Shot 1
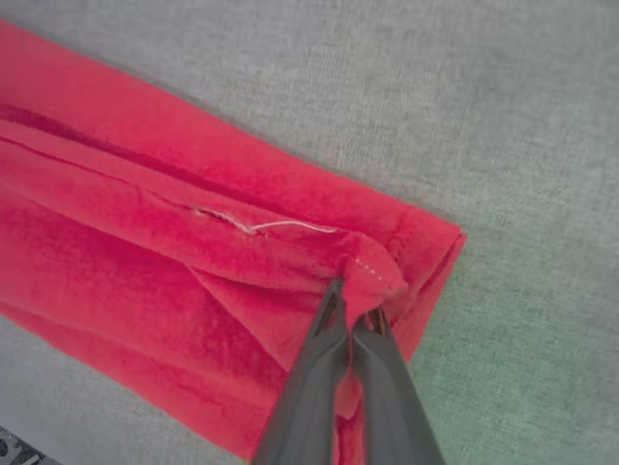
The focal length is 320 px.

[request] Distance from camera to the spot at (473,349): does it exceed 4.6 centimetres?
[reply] yes
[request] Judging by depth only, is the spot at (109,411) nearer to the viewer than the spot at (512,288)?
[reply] no
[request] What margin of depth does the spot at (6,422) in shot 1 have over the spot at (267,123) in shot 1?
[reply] about 5 centimetres
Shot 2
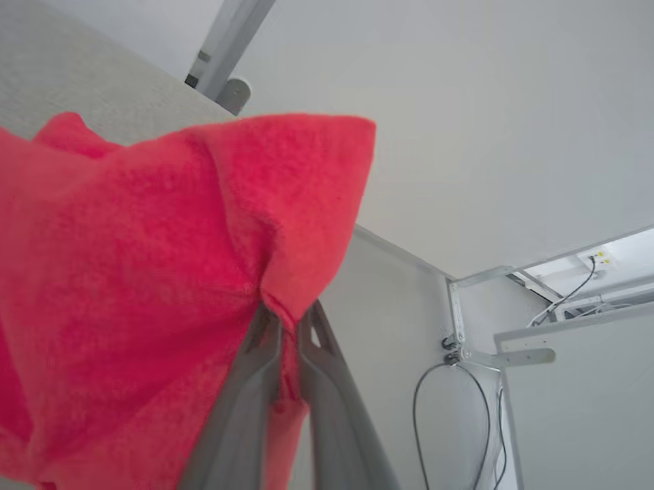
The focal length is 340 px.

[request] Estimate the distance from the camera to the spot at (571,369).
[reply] about 67 centimetres
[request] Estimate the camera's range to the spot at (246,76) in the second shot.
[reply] about 57 centimetres
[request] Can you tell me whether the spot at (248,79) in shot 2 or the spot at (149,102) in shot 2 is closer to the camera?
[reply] the spot at (149,102) in shot 2
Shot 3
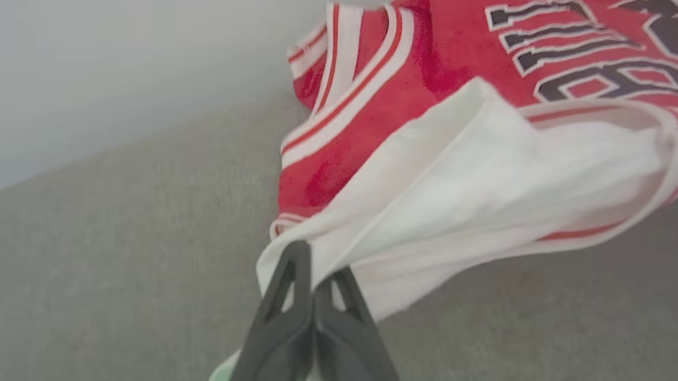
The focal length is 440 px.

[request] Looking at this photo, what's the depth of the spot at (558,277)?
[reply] about 17 centimetres
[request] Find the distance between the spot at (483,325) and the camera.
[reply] about 17 centimetres
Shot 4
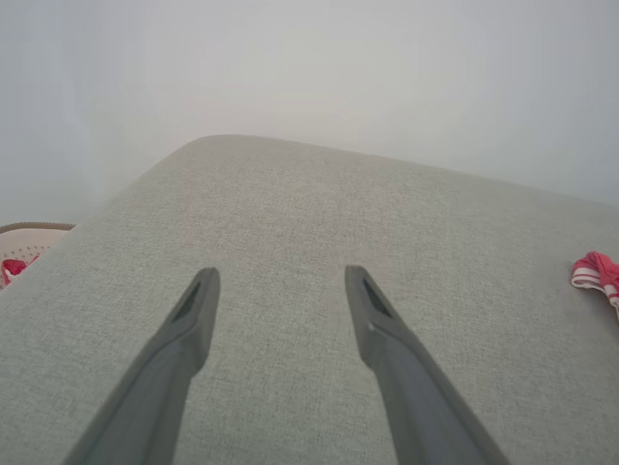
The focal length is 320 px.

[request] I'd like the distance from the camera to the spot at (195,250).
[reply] about 26 centimetres
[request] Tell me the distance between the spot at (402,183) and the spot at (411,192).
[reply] about 2 centimetres
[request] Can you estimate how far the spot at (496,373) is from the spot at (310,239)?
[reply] about 16 centimetres
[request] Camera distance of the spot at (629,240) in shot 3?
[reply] about 17 centimetres
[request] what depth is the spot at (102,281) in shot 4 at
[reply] about 24 centimetres
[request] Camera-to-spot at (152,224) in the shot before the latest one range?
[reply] about 22 centimetres
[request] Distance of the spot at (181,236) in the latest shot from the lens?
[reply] about 28 centimetres
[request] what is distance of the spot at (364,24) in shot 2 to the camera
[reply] about 51 centimetres
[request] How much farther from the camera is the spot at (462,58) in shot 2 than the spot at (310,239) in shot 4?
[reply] 27 centimetres
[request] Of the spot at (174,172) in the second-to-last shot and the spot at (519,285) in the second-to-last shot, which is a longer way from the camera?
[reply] the spot at (174,172) in the second-to-last shot
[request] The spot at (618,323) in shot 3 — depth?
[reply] about 16 centimetres
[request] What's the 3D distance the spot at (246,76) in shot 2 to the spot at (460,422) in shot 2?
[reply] about 76 centimetres
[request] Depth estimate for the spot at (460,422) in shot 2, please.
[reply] about 68 centimetres
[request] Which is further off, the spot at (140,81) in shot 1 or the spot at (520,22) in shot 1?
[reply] the spot at (140,81) in shot 1
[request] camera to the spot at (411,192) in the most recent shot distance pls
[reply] about 34 centimetres
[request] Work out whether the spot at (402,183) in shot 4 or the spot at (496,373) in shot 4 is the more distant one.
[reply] the spot at (402,183) in shot 4
